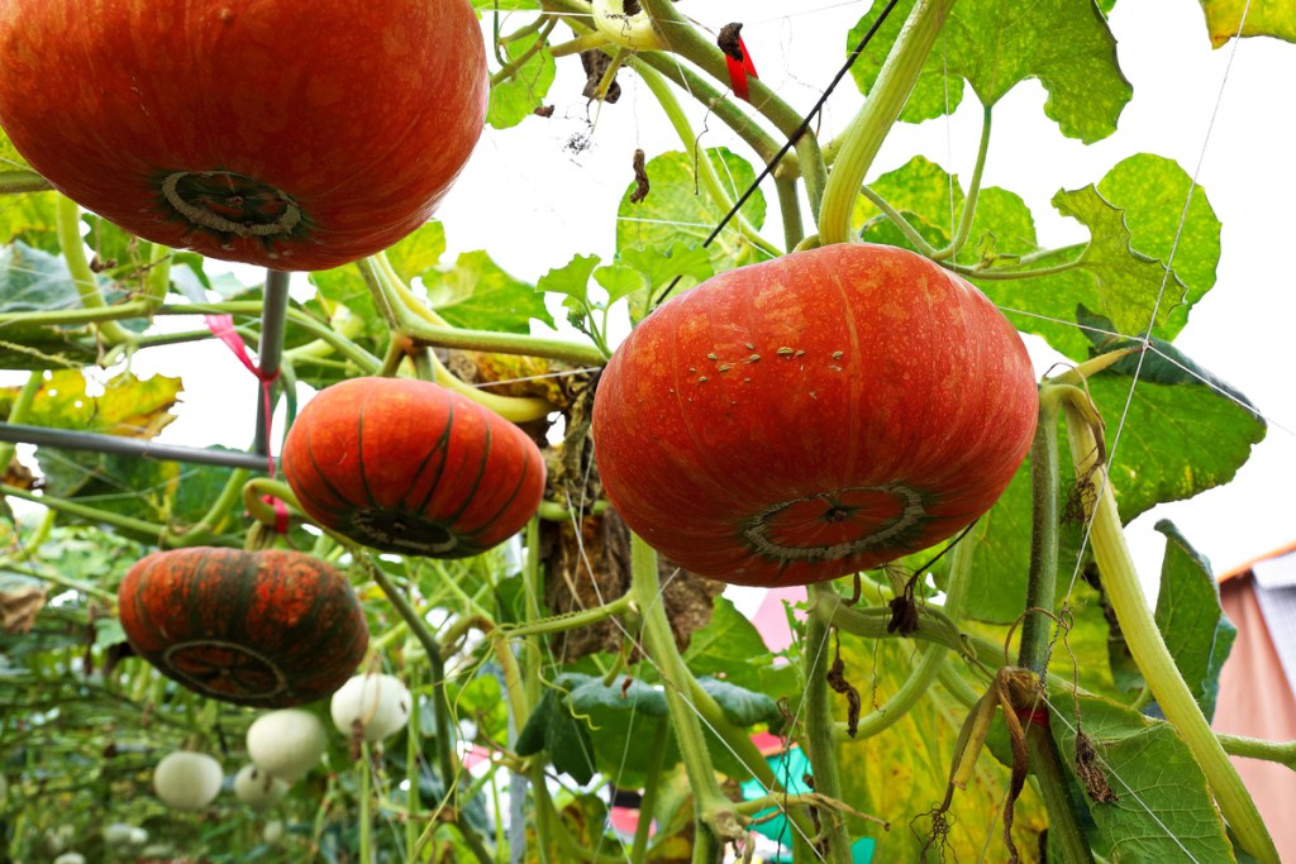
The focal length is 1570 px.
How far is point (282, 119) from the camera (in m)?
0.759
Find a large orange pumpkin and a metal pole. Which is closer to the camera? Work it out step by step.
Large orange pumpkin: at (811, 415), depth: about 74.3 cm
Metal pole: at (270, 347), depth: about 128.0 cm
Compare the depths: 74.3 < 128.0
Closer to the camera: large orange pumpkin
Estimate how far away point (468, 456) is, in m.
1.143
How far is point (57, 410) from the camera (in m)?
1.902
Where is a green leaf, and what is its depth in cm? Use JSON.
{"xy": [1171, 426], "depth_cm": 105.6}
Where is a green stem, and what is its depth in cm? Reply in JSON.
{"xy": [677, 698], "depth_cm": 105.7}
